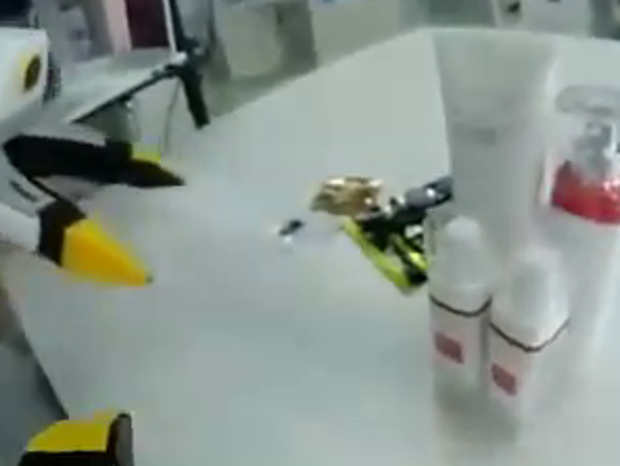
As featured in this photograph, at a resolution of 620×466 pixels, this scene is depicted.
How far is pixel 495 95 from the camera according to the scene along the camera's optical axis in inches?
6.90

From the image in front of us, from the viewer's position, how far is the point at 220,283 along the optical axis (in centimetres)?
38.6

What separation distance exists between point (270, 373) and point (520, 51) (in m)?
0.245

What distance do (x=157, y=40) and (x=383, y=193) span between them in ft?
1.697

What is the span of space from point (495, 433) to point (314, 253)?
8.74 inches

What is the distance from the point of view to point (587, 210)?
0.159 m

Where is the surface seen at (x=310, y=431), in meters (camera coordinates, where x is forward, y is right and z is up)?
(0.247, -0.003, -0.118)

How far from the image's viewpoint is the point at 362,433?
236mm

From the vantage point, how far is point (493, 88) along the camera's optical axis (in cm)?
17.5

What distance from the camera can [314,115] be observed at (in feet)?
2.238

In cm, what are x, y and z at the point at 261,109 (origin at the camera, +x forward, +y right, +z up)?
(77.4, -9.0, 21.9)

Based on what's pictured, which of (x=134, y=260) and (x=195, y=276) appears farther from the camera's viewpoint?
(x=195, y=276)

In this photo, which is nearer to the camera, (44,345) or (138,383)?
(138,383)

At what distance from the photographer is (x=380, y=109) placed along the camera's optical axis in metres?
0.644

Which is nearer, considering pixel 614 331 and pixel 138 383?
pixel 614 331

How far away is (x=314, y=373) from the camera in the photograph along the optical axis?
28.2 cm

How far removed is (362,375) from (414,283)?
0.089 m
